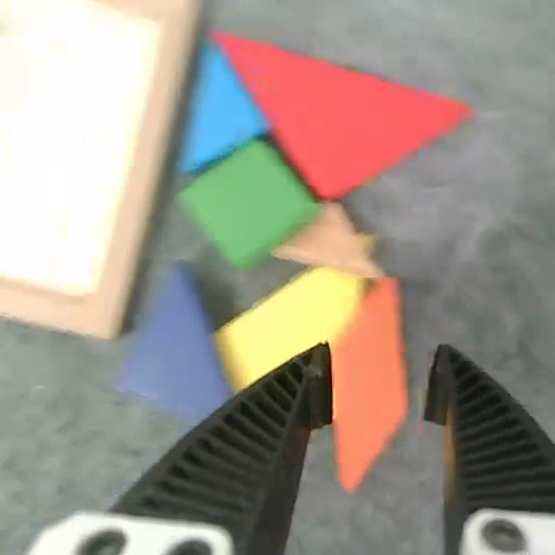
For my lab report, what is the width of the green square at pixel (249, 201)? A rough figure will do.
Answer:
Approx. 0.04 meters.
